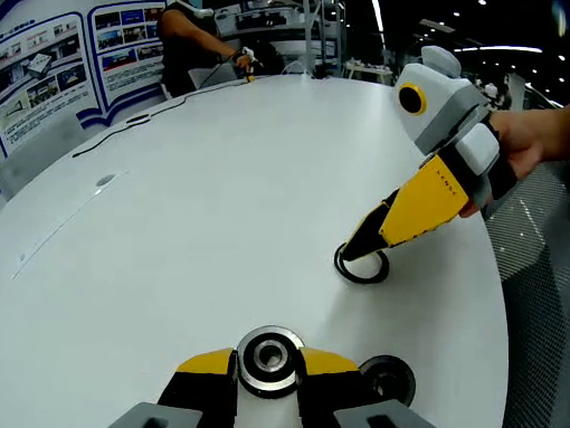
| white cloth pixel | not found |
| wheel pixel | (x=268, y=360) |
